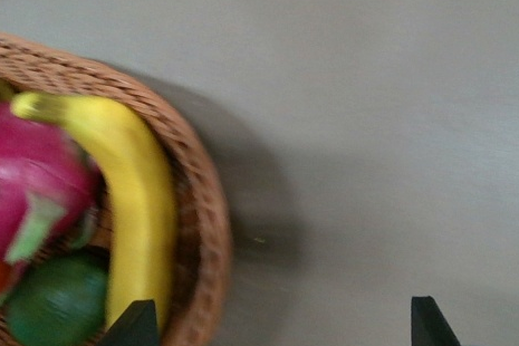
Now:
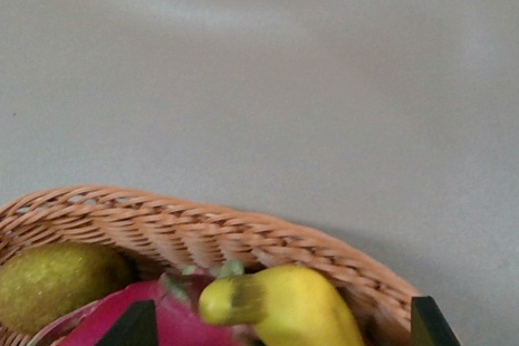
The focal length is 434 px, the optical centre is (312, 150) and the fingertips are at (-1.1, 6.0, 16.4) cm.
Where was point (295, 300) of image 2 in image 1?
[93, 116]
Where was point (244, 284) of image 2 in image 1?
[50, 97]
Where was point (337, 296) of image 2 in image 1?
[140, 123]
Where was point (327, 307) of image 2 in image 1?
[123, 126]
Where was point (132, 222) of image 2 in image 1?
[9, 59]
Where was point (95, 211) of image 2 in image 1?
out of view
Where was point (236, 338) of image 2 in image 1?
[64, 141]
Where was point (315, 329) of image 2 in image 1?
[110, 138]
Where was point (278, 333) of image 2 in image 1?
[83, 136]
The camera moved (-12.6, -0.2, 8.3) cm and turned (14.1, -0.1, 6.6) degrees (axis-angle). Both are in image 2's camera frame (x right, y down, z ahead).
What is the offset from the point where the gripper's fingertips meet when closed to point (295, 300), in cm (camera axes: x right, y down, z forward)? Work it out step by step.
In image 1: (93, 116)
Lens distortion: small
Without the rotation = (93, 116) rotated by (-14.1, 0.1, -6.6) degrees = (94, 249)
Parallax in x = 94 − 295 = -201 px
Pixels from centre = 94 − 312 = -218 px
Depth = (focal length × move right − pixels from centre × move ahead) / parallax = (434 × (-12.6) − (-218) × 8.3) / (-201) = (-5468.4 − (-1809.4)) / (-201) = -3659 / (-201) = 18.2 cm
Right of the camera = (x − centre x) × depth / focal length = (295 − 312) × 18.2 / 434 = -0.7 cm
Down from the camera = (y − centre y) × depth / focal length = (300 − 150) × 18.2 / 434 = 6.3 cm
From the fingertips = (right, down, depth) − fingertips = (-0.7, 6.3, 18.2) − (-1.1, 6.0, 16.4) = (0.4, 0.3, 1.8) cm
Between the fingers? no
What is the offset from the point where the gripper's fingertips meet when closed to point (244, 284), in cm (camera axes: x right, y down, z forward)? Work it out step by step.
In image 1: (50, 97)
Lens distortion: small
Without the rotation = (50, 97) rotated by (-14.1, 0.1, -6.6) degrees = (51, 235)
Parallax in x = 51 − 244 = -193 px
Pixels from centre = 51 − 312 = -261 px
Depth = (focal length × move right − pixels from centre × move ahead) / parallax = (434 × (-12.6) − (-261) × 8.3) / (-193) = (-5468.4 − (-2166.3)) / (-193) = -3302.1 / (-193) = 17.1 cm
Right of the camera = (x − centre x) × depth / focal length = (244 − 312) × 17.1 / 434 = -2.7 cm
Down from the camera = (y − centre y) × depth / focal length = (284 − 150) × 17.1 / 434 = 5.3 cm
From the fingertips = (right, down, depth) − fingertips = (-2.7, 5.3, 17.1) − (-1.1, 6.0, 16.4) = (-1.6, -0.7, 0.7) cm
Between the fingers? maybe
